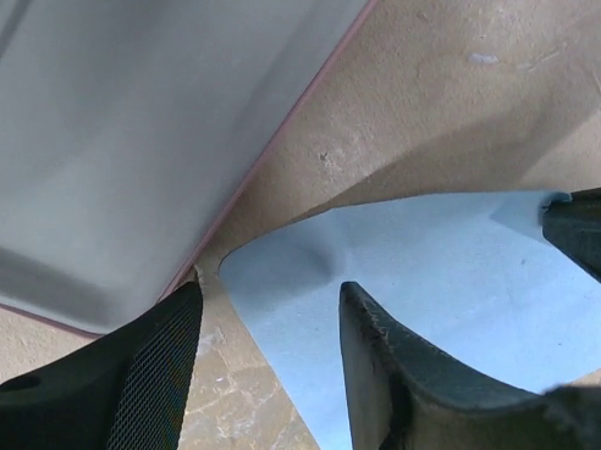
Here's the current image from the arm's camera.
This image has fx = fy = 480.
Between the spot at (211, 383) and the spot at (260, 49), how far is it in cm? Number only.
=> 11.6
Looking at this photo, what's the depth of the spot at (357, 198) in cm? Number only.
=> 14.8
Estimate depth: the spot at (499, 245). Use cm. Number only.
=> 17.0
